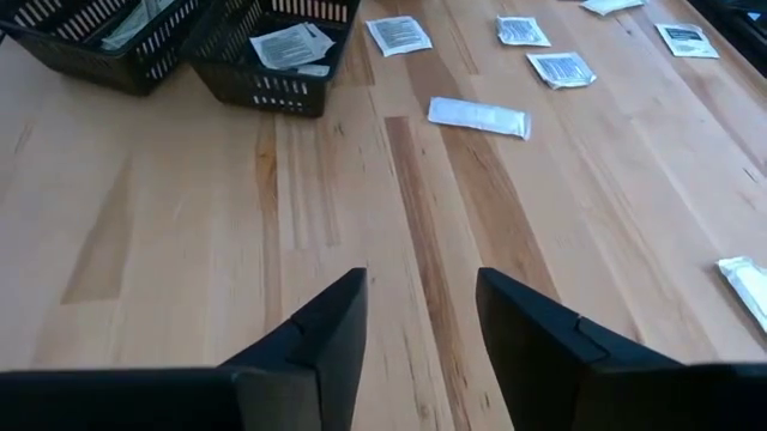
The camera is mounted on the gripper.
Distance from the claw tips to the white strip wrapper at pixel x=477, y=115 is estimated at 258 mm.
